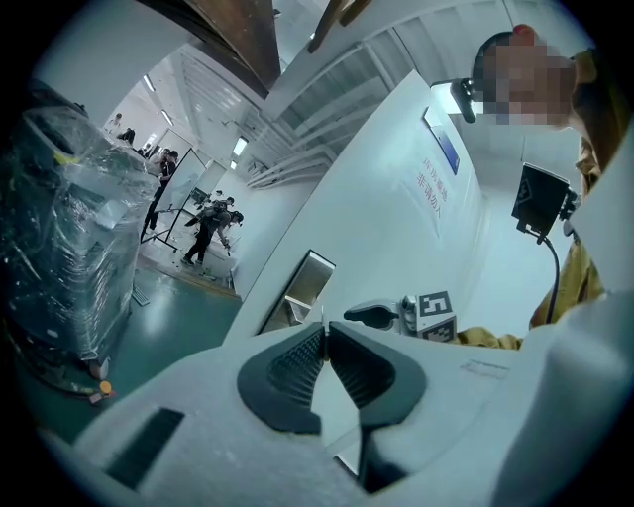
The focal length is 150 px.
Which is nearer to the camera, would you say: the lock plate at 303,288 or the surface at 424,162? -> the lock plate at 303,288
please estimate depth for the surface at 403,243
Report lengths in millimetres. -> ~383 mm
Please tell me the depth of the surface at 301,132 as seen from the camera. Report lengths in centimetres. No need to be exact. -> ~162 cm
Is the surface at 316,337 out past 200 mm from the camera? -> no
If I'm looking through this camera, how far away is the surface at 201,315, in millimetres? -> ~1347 mm
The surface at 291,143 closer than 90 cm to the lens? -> no
